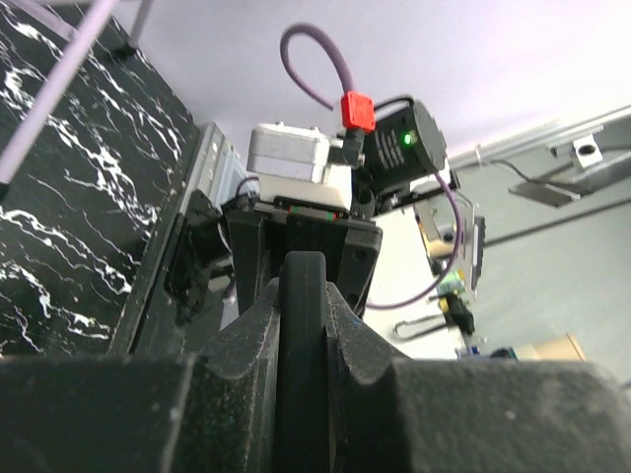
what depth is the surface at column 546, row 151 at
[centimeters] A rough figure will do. 77
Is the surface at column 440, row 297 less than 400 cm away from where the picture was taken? Yes
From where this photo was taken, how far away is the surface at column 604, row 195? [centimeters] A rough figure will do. 276
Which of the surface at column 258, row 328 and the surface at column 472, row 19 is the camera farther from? surface at column 472, row 19
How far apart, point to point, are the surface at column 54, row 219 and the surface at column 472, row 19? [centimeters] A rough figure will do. 65
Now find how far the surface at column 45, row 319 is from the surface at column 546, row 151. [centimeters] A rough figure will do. 87
